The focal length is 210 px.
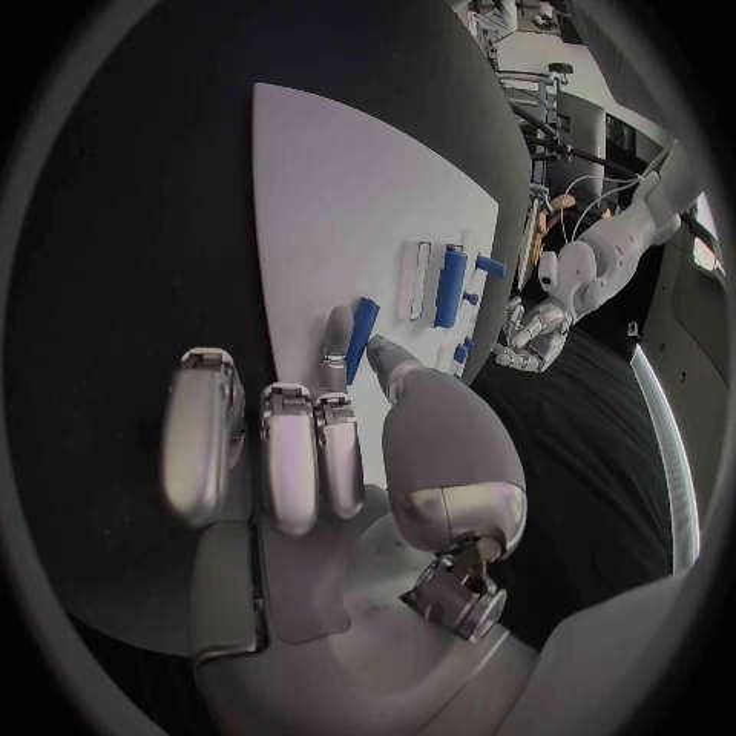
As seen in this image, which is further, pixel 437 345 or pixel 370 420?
pixel 437 345

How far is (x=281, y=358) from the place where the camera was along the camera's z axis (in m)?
0.11

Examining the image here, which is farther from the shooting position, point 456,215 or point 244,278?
point 456,215

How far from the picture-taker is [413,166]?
0.417ft

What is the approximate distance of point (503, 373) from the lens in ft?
3.63

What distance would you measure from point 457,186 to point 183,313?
9.84 inches

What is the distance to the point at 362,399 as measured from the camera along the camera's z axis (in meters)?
0.19

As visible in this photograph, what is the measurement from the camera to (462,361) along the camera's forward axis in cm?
30.8

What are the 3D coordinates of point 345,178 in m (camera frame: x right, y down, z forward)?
(-0.010, -0.086, 0.099)

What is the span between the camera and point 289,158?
75 mm

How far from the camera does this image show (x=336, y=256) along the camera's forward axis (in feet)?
0.38

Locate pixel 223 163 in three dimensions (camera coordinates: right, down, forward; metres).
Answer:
(-0.061, -0.072, 0.061)

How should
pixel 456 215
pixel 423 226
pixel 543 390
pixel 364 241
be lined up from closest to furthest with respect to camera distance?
1. pixel 364 241
2. pixel 423 226
3. pixel 456 215
4. pixel 543 390

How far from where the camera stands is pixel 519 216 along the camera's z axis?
0.44m

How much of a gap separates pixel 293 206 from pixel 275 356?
0.215 feet

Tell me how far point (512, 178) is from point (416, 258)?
1.397ft

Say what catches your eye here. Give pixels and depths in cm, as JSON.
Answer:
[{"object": "peg", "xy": [362, 336], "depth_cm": 13.9}]

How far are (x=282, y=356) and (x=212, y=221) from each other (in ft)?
0.23
